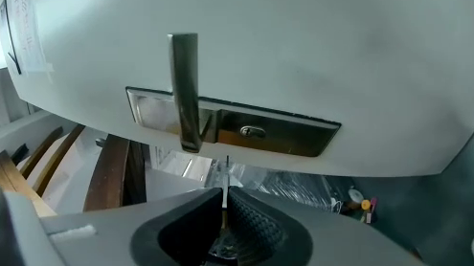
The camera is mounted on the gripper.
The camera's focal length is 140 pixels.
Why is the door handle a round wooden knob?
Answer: It's actually a straight metal lever, not a round wooden knob.
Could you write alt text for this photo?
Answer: A robot gripper's wrist camera looks at a metal lever handle on a white door, with the view turned on its side.
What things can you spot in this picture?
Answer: White door, metal lever handle, lock plate, black gripper fingers, wooden slats, clear plastic
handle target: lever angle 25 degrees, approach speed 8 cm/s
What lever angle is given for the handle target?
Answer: 25 degrees
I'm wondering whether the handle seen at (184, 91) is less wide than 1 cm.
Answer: no
